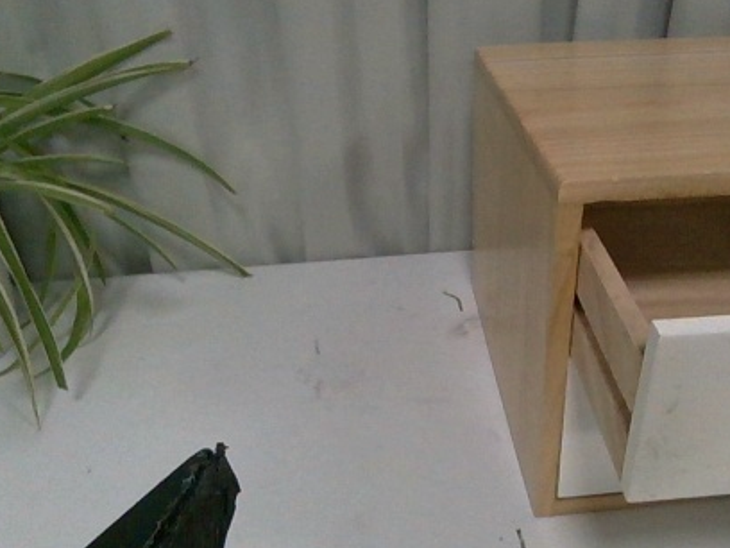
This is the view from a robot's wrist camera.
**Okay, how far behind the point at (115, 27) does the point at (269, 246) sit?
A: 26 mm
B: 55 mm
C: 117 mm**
C

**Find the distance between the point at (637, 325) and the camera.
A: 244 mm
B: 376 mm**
A

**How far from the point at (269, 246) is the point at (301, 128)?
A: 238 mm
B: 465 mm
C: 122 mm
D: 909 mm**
C

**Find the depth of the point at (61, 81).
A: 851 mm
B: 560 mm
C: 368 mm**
B

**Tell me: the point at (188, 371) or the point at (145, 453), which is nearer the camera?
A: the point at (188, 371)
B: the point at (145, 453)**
B

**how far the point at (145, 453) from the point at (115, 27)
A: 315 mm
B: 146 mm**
A

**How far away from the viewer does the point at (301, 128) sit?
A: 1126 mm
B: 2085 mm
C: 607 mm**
C

